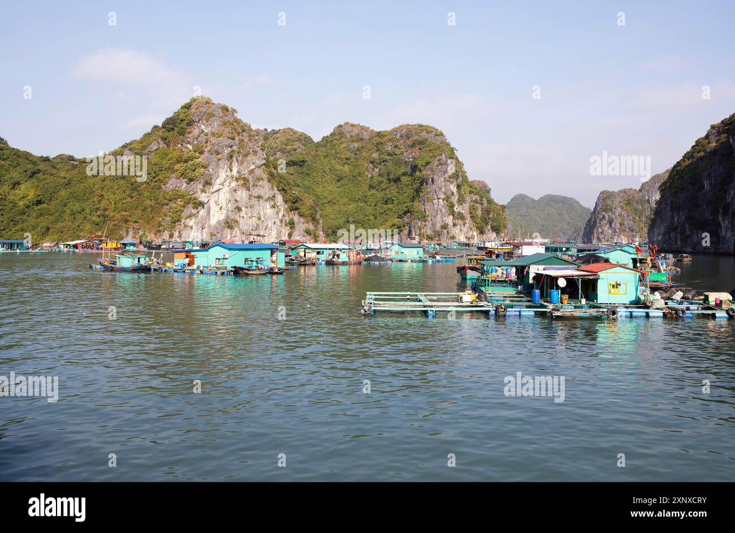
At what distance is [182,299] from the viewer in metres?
55.5

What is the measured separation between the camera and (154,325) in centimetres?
3975

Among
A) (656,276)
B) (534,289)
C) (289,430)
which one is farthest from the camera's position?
(656,276)

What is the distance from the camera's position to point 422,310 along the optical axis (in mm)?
47188

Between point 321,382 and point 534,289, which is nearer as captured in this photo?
point 321,382

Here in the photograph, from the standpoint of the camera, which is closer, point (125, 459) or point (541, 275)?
point (125, 459)

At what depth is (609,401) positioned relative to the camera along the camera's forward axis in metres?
21.9

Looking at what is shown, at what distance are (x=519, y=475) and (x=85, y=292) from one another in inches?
2321

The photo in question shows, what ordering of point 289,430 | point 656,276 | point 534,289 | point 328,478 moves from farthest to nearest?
1. point 656,276
2. point 534,289
3. point 289,430
4. point 328,478

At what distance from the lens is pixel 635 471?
15508 millimetres

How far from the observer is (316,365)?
1099 inches

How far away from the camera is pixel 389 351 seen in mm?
31266

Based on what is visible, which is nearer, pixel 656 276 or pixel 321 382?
pixel 321 382

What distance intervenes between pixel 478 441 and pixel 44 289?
63.2 metres

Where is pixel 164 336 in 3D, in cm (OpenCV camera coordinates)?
(-1363, 472, 3522)

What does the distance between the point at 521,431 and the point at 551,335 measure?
63.1 ft

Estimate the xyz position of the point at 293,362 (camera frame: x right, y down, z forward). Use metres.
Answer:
(-4.02, 5.21, 28.38)

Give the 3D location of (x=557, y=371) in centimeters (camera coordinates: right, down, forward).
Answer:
(966, 532, 2667)

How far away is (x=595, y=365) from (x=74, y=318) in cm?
3867

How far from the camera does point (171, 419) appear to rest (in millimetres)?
19500

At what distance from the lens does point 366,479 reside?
14.9 meters

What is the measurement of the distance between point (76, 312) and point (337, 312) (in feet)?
75.3

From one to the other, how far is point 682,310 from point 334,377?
3348 centimetres
